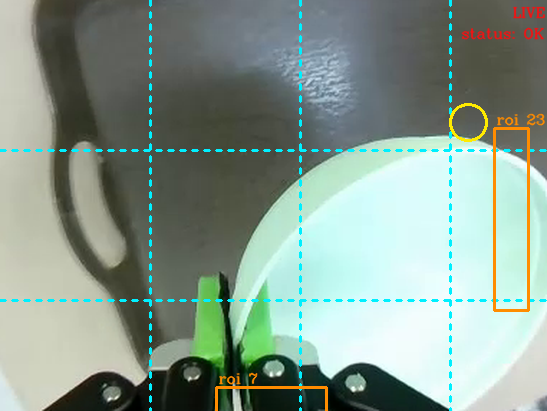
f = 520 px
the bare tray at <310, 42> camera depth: 32.1 cm
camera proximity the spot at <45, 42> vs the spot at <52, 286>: The spot at <45, 42>
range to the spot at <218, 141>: 33.4 cm
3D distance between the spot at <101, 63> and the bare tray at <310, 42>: 13.5 cm
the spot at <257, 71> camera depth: 32.2 cm
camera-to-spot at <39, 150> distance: 32.3 cm
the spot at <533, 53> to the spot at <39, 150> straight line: 36.0 cm
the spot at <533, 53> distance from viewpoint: 34.5 cm
